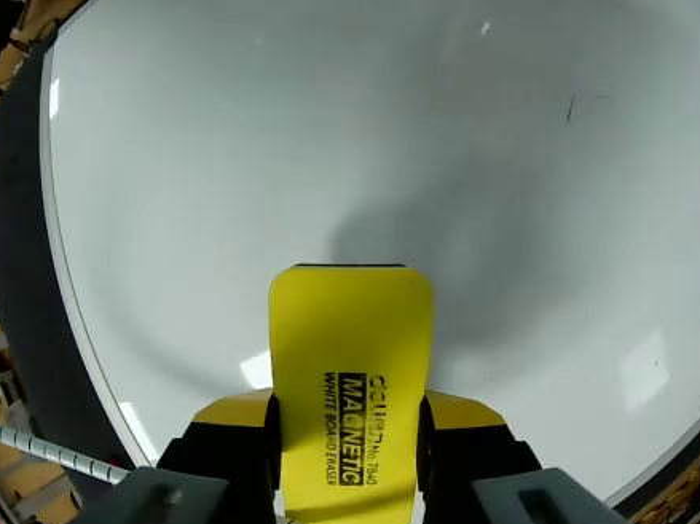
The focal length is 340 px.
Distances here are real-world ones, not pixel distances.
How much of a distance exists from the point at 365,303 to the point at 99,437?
247 millimetres

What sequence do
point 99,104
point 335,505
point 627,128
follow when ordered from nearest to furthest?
point 335,505 < point 627,128 < point 99,104

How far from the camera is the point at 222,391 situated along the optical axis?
0.537 ft

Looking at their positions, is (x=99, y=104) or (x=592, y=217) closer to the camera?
(x=592, y=217)

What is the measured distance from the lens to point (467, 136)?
15.0 centimetres

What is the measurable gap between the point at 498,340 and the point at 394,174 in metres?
0.094

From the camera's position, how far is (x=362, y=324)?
0.307ft

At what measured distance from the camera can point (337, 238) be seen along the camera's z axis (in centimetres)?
15.7

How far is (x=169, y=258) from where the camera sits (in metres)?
0.166

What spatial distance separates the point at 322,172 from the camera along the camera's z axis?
15.7 centimetres

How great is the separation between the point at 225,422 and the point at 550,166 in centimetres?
17.7

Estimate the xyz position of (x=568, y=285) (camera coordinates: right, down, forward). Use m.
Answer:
(0.111, 0.013, 0.145)

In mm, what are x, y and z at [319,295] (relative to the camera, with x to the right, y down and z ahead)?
(-8, 9, 94)

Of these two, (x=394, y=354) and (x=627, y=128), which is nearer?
(x=394, y=354)

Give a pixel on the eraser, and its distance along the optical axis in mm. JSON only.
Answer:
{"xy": [351, 368], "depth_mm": 94}

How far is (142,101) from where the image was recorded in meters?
0.169

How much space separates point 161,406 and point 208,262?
0.099 meters

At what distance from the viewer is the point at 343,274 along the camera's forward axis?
0.093m
